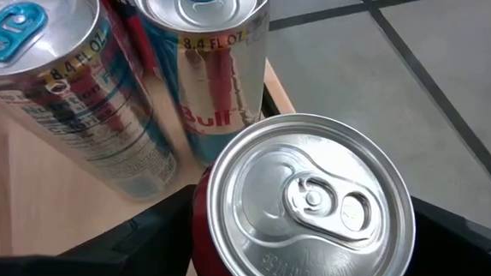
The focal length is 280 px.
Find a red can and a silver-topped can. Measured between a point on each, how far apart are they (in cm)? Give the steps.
Red can: pixel (302, 226), depth ~ 7.5 cm
Silver-topped can: pixel (68, 86), depth ~ 9.4 cm
Difference across the image ~ 8.8 cm
Depth difference = 9.4 - 7.5 = 1.9 cm
Total distance = sqrt(difference across the image**2 + depth difference**2) = sqrt(8.8**2 + 1.9**2) = 9.0 cm
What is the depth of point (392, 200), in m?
0.08
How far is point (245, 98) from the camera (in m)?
0.14
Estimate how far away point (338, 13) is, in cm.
163.0
